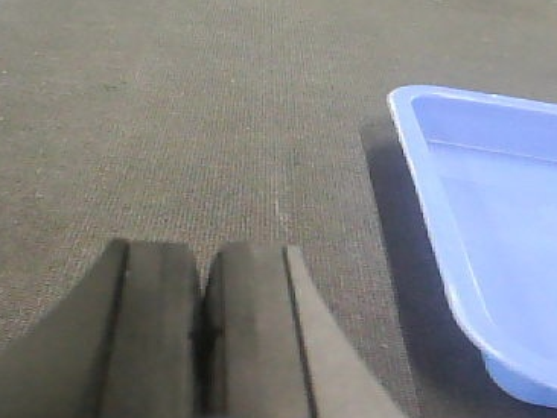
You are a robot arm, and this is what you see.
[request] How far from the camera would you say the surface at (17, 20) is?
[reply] That's 583 millimetres.
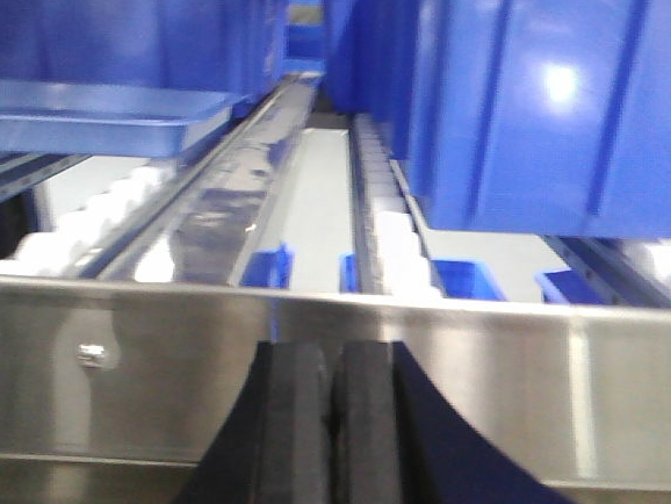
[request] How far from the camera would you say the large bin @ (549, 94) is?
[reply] That's 287 millimetres.
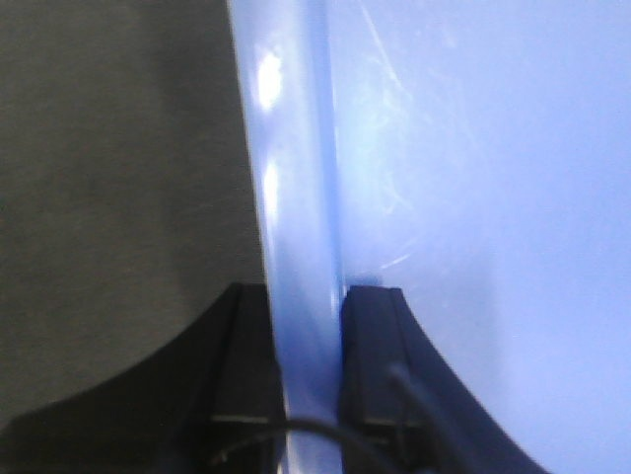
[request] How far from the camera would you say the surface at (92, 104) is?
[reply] That's 300 millimetres.
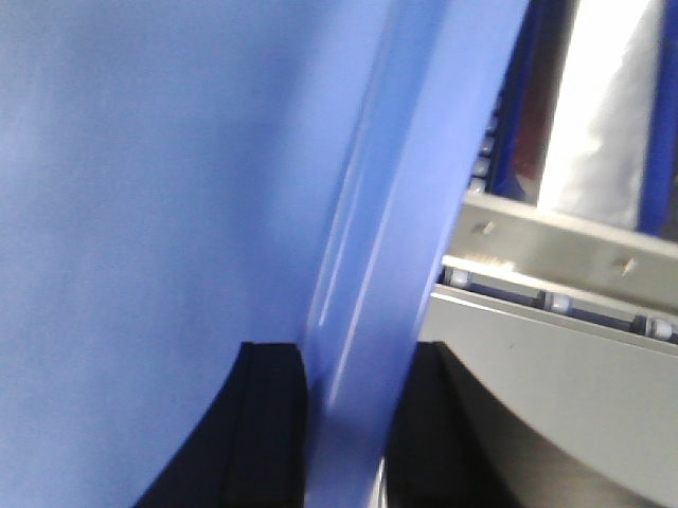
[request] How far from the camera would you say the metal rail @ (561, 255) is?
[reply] That's 225 millimetres.
